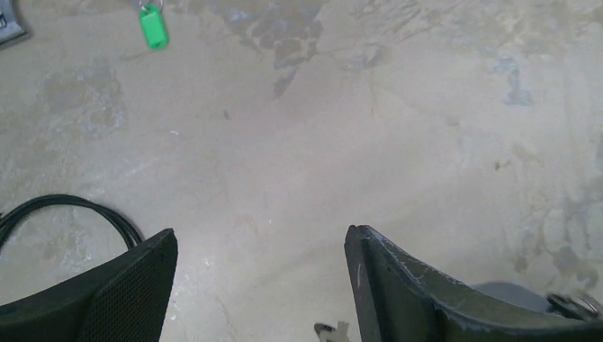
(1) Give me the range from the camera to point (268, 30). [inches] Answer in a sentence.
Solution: From the lens, point (268, 30) is about 15.7 inches away.
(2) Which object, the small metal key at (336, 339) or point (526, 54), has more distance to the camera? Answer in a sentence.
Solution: Comparing how far the small metal key at (336, 339) and point (526, 54) are from the camera, the farther is point (526, 54).
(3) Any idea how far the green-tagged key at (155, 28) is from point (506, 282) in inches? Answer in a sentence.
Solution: Going straight from the green-tagged key at (155, 28) to point (506, 282) covers 16.8 inches.
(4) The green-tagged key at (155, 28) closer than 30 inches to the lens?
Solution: yes
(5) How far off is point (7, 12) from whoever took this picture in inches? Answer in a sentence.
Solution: From the lens, point (7, 12) is about 14.6 inches away.
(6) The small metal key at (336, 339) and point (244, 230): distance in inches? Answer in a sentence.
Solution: The straight-line distance between the small metal key at (336, 339) and point (244, 230) is 5.1 inches.
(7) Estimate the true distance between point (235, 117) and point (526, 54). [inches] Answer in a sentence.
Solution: Going straight from point (235, 117) to point (526, 54) covers 12.3 inches.
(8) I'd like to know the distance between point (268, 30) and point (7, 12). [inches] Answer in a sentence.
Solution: The distance separating point (268, 30) and point (7, 12) is roughly 10.3 inches.
